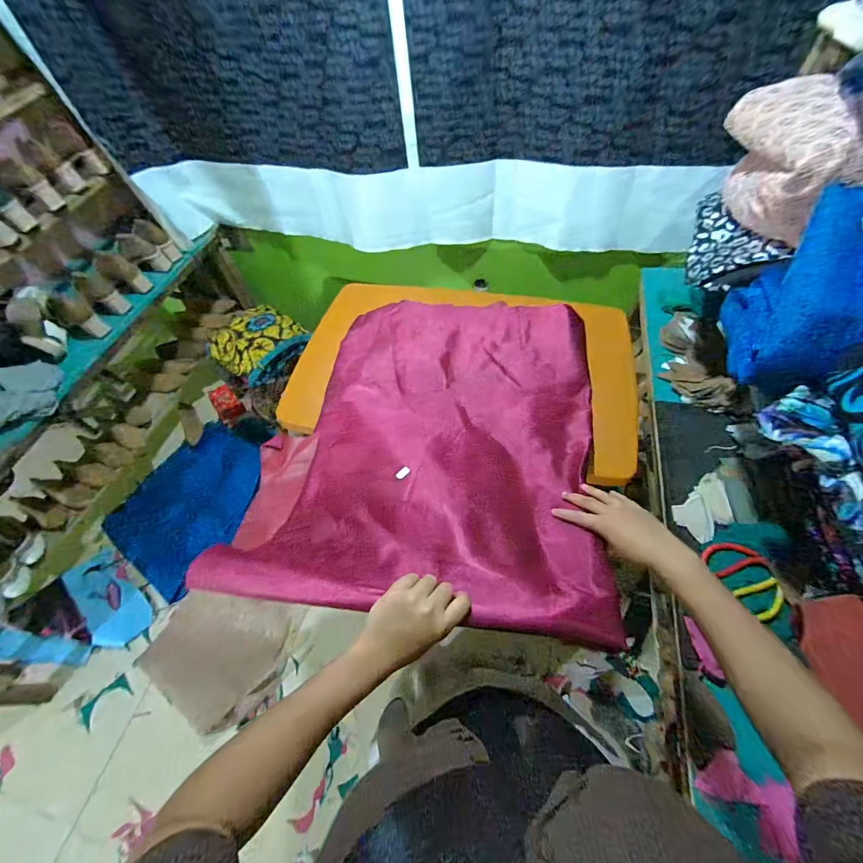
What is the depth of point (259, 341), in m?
1.14
